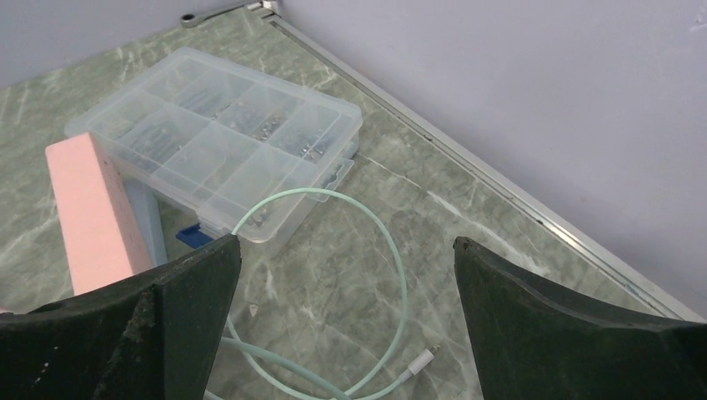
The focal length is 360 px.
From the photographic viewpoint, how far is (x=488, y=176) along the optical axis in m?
0.303

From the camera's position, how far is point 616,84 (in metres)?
0.225

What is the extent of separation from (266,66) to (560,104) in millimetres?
296

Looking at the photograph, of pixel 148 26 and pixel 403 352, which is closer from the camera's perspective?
pixel 403 352

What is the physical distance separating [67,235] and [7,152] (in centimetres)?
22.7

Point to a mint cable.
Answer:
(403, 276)

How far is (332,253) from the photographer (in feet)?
0.852

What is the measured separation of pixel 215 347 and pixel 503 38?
274 millimetres

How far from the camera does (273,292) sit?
243 mm

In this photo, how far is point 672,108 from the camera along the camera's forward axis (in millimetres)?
209

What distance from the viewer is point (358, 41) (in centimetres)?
41.0

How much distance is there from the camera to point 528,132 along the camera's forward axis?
296 mm

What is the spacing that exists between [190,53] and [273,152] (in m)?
0.156

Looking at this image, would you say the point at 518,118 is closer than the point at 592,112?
No

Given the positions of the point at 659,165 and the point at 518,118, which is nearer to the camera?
the point at 659,165

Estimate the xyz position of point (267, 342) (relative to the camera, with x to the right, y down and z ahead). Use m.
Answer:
(-0.058, 0.089, 0.224)

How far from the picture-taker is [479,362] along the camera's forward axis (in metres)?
0.118

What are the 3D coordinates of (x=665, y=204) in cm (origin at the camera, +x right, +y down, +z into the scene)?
(20.5, 0.4, 23.9)
